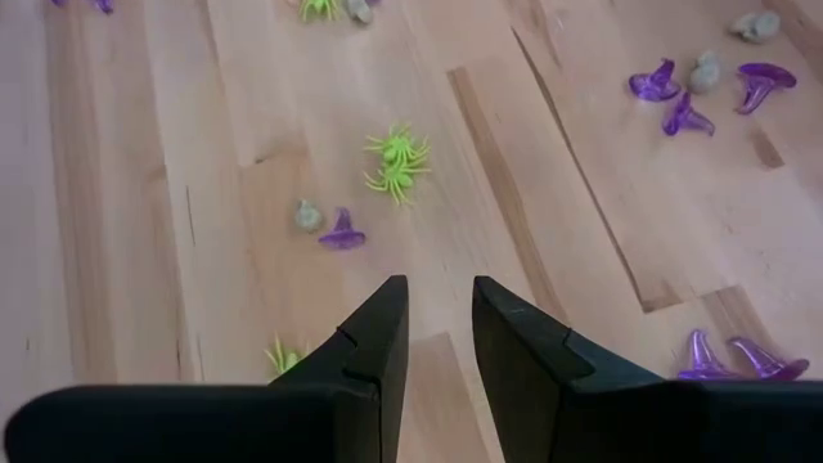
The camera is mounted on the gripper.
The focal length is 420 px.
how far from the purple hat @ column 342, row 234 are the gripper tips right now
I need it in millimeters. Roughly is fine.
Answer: ~120mm
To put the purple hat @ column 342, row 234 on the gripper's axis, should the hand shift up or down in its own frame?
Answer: down
